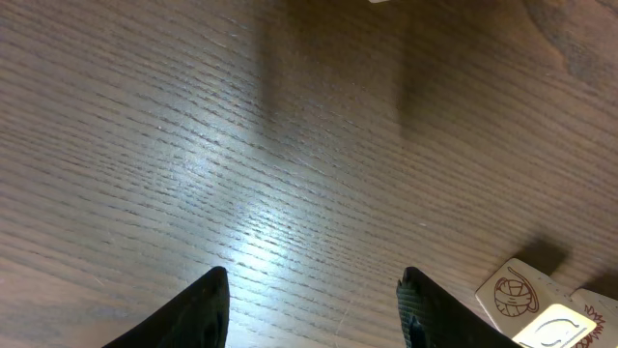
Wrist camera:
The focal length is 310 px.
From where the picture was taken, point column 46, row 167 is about 12.9 cm away.
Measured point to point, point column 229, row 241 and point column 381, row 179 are 7.6 cm apart.
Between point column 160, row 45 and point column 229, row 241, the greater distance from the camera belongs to point column 229, row 241.
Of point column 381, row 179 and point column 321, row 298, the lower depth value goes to point column 381, row 179.
